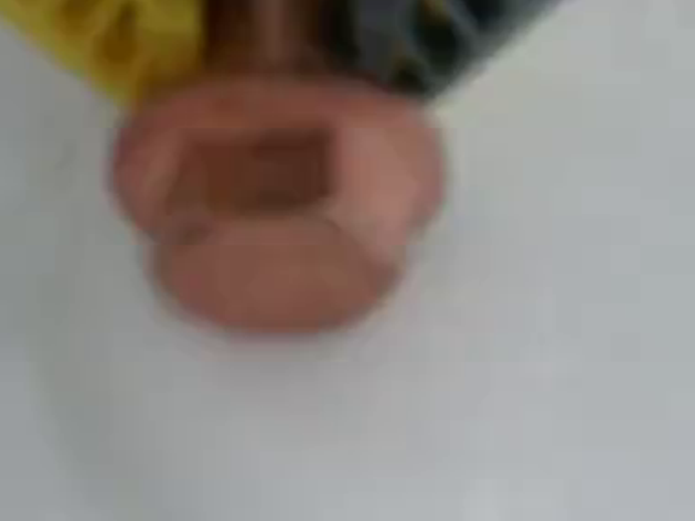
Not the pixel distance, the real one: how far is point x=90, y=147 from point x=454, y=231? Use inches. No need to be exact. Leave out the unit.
2
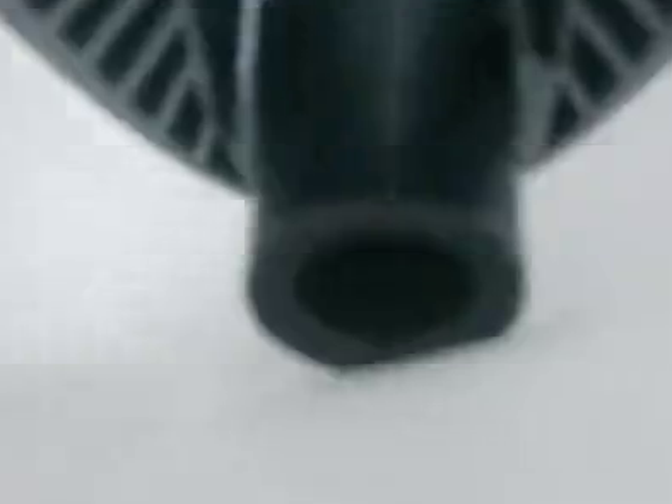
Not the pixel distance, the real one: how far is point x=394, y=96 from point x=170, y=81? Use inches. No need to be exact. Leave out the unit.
1
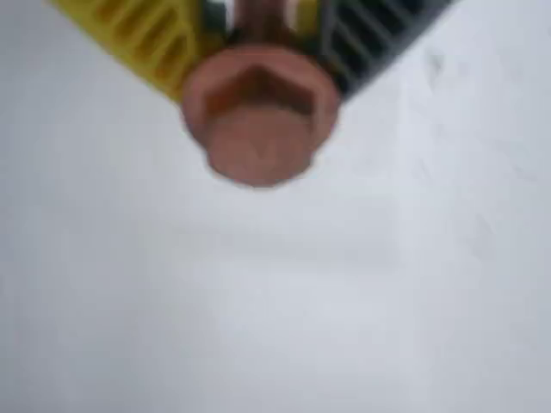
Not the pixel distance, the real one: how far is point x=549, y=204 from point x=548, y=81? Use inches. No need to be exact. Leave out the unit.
3
